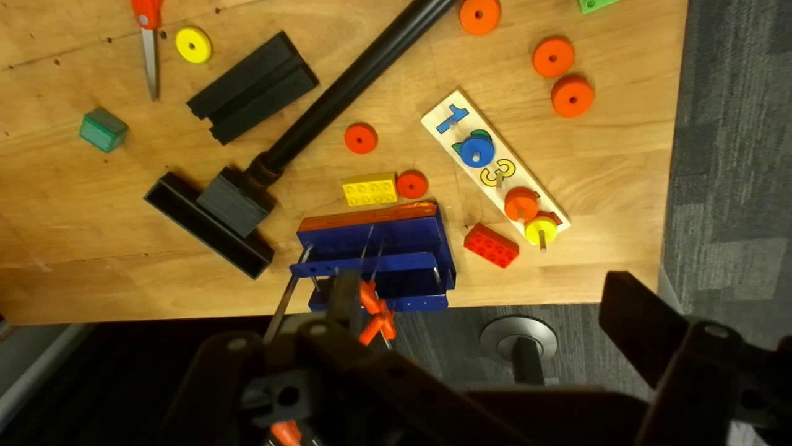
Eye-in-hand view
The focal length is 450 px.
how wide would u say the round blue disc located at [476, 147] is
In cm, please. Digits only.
3.8
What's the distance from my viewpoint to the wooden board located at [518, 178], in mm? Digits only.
520
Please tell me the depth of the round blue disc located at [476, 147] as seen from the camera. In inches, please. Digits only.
19.5
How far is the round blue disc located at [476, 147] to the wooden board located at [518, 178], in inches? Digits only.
2.6
